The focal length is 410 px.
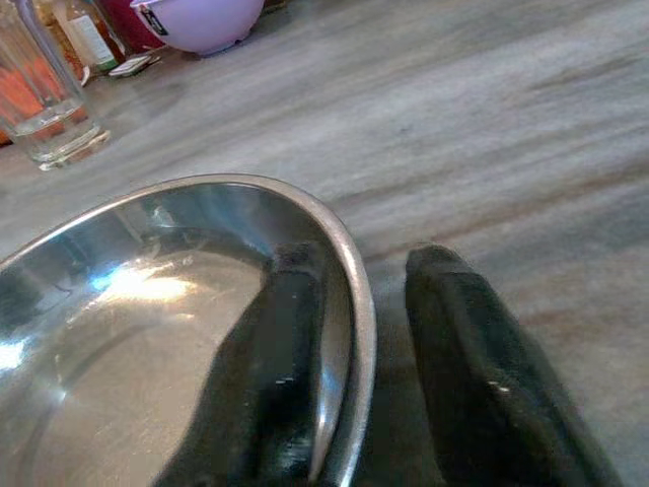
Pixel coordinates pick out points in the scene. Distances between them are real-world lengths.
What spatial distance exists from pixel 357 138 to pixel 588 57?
0.108m

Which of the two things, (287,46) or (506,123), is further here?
(287,46)

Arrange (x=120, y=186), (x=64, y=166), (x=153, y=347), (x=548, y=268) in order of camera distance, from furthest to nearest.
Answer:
(x=64, y=166) > (x=120, y=186) > (x=153, y=347) > (x=548, y=268)

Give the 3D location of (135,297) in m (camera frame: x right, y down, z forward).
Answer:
(-0.077, 0.024, 0.166)

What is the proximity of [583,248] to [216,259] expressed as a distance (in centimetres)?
12.6

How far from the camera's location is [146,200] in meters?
0.168

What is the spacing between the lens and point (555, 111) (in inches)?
6.29

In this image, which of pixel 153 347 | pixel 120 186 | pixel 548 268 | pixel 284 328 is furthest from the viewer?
pixel 120 186

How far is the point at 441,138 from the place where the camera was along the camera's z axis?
16.9 centimetres

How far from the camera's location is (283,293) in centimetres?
7.6

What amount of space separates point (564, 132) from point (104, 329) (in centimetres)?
18.8

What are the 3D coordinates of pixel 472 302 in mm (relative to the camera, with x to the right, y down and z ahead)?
(26, 12, 74)

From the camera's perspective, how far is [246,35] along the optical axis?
413 millimetres

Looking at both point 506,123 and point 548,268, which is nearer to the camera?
point 548,268

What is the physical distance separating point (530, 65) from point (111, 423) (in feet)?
0.732

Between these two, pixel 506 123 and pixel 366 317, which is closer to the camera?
pixel 366 317

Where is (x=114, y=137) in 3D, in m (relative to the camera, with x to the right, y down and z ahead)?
(-0.160, -0.075, 0.310)

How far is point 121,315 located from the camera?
0.533 feet

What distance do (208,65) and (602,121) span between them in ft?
1.042

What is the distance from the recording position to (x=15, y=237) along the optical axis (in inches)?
9.74

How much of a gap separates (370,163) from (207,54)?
0.971 ft

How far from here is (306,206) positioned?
134 millimetres

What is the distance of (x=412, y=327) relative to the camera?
0.092 metres
